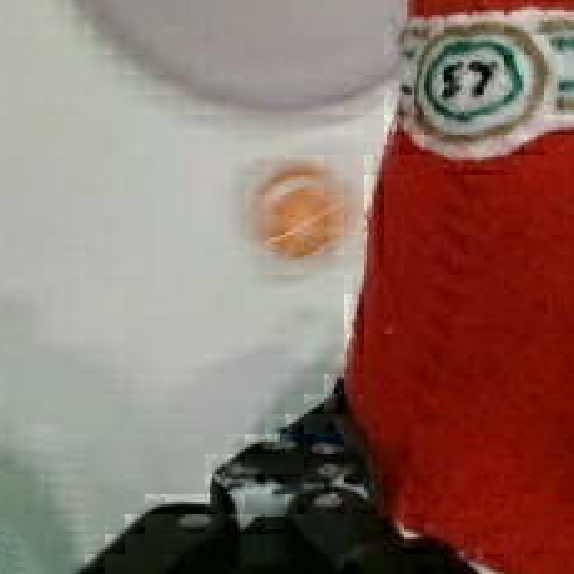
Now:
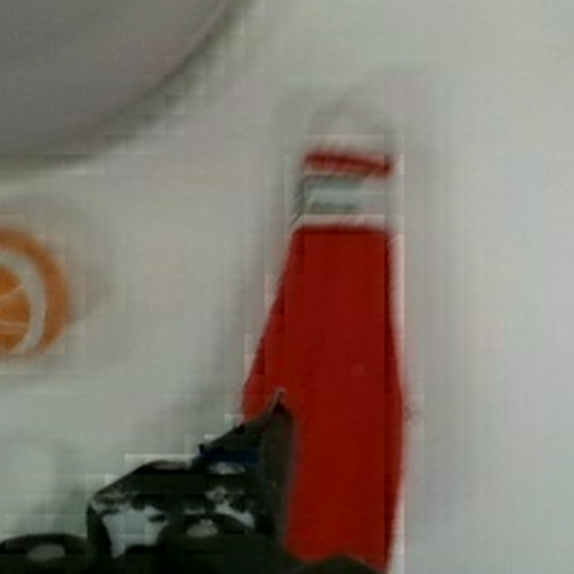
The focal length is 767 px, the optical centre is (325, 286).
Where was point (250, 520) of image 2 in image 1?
on the gripper
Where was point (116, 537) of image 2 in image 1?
on the gripper
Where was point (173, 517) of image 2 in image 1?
on the gripper
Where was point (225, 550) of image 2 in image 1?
on the gripper
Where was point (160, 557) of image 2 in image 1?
on the gripper
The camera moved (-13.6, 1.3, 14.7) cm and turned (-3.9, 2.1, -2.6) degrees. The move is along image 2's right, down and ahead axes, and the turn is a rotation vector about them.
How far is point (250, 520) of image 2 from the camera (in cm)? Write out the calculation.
Same point in image 1: it moves with the camera, so can't triangulate
Estimated depth ~ 10.8 cm
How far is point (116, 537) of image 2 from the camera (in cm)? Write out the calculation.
Same point in image 1: it moves with the camera, so can't triangulate
Estimated depth ~ 10.4 cm
